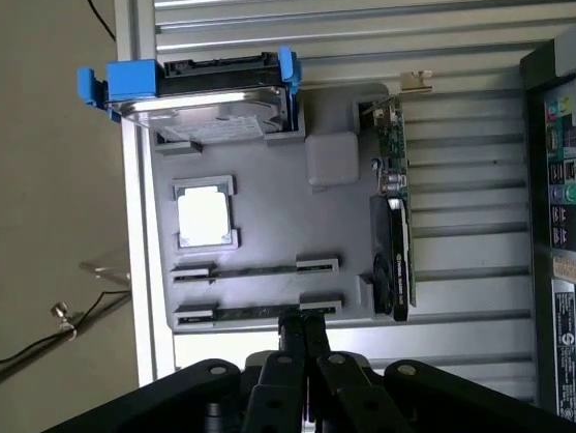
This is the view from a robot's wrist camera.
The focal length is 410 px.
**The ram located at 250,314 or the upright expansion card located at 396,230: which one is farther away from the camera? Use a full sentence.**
Between the ram located at 250,314 and the upright expansion card located at 396,230, the object deeper in the scene is the ram.

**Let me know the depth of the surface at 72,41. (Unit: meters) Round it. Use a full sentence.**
Measured from the camera, the surface at 72,41 is 1.27 m away.

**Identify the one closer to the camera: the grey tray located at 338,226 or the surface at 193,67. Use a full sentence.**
In this photo, of the grey tray located at 338,226 and the surface at 193,67, the one closer to the camera is the surface at 193,67.

